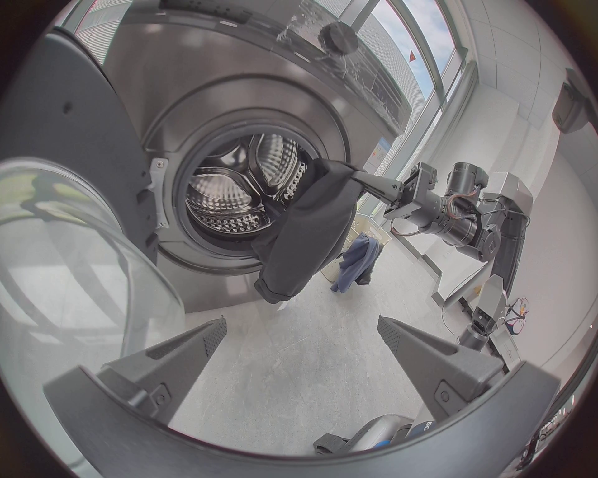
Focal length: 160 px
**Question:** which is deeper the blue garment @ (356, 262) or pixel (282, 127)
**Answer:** The blue garment @ (356, 262).

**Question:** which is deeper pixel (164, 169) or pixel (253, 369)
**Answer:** Pixel (253, 369).

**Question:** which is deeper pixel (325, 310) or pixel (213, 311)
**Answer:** Pixel (325, 310).

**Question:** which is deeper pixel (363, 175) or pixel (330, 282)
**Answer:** Pixel (330, 282).

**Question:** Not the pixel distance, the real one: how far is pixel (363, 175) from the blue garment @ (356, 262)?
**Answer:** Approx. 597 mm.

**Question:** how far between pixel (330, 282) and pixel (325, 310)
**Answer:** Approx. 206 mm.

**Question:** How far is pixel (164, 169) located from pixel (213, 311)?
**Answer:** Approx. 524 mm.

